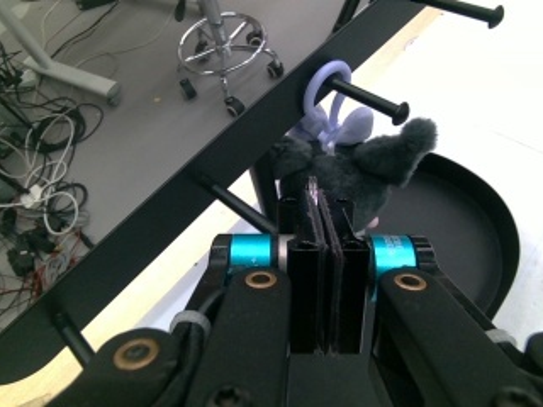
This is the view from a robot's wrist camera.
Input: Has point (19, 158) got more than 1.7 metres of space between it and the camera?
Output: Nope.
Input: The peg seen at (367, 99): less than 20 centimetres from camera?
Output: Yep.
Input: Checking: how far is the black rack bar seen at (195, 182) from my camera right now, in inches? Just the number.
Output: 5.3
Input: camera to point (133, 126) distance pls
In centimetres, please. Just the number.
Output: 134.0
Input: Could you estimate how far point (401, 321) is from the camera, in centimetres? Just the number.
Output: 6.1
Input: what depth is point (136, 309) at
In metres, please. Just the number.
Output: 0.324
